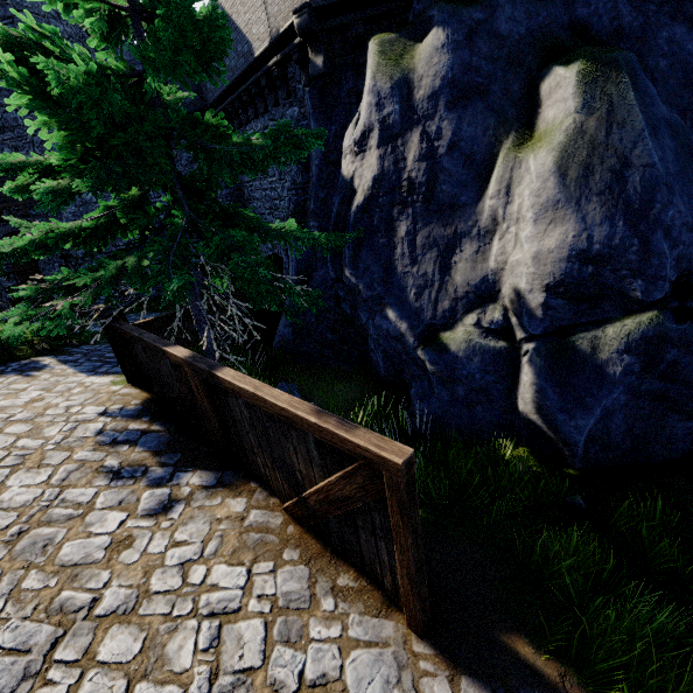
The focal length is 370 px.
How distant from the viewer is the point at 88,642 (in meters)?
3.08

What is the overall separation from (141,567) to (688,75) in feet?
36.5

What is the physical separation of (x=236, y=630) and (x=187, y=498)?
1626 mm

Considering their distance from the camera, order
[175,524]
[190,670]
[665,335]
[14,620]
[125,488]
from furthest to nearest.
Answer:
[665,335] > [125,488] > [175,524] > [14,620] > [190,670]

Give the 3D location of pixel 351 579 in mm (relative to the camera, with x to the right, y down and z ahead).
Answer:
(53, 2223, 3636)

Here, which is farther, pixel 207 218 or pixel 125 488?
pixel 207 218

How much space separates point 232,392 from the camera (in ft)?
12.6

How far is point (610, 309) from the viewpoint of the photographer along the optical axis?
5.72 metres

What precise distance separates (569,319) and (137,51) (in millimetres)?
7760

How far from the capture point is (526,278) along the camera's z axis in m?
6.13

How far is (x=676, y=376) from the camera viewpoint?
554 cm

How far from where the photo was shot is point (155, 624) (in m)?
3.20

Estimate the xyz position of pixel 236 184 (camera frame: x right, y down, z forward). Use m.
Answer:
(-5.36, -7.91, 18.04)

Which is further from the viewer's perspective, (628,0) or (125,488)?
(628,0)

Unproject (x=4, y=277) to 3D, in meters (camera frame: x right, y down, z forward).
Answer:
(-17.44, -3.57, 19.06)

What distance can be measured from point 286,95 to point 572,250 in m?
9.86

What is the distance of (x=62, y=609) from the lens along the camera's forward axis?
3289 mm

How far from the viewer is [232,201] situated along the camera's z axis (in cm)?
1817

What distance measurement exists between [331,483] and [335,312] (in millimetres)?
6921

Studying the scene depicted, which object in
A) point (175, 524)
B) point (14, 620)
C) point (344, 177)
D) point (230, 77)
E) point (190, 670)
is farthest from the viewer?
point (230, 77)

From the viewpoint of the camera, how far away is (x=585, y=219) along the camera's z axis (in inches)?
225

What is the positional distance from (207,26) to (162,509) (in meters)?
6.05

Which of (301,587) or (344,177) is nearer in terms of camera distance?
(301,587)
